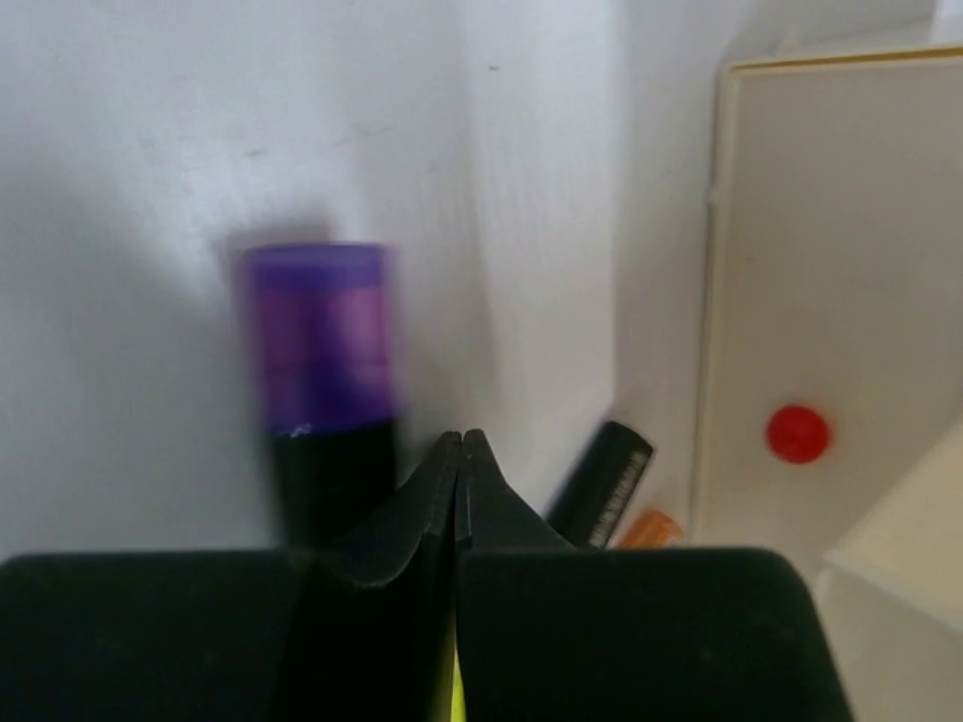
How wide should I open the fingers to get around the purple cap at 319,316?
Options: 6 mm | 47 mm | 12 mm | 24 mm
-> 24 mm
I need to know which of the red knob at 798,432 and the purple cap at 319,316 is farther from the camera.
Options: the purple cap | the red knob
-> the red knob
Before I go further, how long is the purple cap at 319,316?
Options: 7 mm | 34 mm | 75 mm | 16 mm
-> 34 mm
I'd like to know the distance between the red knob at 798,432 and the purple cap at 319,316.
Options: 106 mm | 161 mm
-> 161 mm
